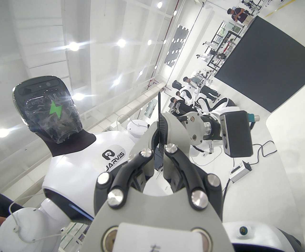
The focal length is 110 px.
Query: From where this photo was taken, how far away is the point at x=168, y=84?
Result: 716.5 cm from the camera.
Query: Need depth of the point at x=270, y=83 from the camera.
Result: It's 121.8 cm away.
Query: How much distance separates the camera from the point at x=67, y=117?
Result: 36.9 cm, roughly.
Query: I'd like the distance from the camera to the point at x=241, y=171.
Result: 126.7 cm from the camera.
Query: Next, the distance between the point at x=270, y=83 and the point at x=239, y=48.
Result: 52.3 cm or so.
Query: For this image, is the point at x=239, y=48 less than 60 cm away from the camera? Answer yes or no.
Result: no
